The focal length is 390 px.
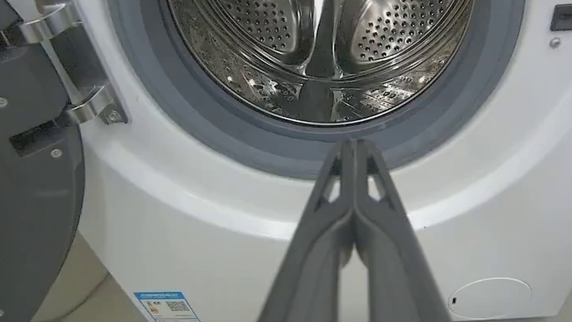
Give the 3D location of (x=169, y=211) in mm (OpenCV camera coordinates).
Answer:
(-126, 55, 460)

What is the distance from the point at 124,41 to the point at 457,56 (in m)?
0.305

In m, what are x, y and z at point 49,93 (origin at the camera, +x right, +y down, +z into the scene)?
(-0.187, -0.055, 0.338)

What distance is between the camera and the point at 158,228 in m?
0.481

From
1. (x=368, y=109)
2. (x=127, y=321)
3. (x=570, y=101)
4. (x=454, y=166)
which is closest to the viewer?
(x=570, y=101)

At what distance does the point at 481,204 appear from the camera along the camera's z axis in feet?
1.271

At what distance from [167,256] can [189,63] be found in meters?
0.240

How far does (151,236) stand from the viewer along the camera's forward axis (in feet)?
1.623

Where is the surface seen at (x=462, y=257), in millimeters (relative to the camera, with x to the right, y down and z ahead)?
(213, 121, 451)

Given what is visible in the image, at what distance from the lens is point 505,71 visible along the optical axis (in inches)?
12.24

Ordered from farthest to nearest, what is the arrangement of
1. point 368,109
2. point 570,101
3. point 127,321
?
1. point 127,321
2. point 368,109
3. point 570,101

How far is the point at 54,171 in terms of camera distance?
1.185ft

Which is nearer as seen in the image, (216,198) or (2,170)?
(2,170)

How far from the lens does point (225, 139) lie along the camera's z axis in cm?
41.0

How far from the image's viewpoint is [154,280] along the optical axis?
558mm

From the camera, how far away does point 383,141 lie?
40.3 cm

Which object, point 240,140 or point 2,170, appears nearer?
point 2,170

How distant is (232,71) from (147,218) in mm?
195

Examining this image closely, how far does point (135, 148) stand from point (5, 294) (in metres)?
0.162

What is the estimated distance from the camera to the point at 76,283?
0.812m

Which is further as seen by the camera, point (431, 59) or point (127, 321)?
point (127, 321)

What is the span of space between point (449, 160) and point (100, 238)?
41.5 centimetres

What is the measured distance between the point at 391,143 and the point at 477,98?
100 millimetres
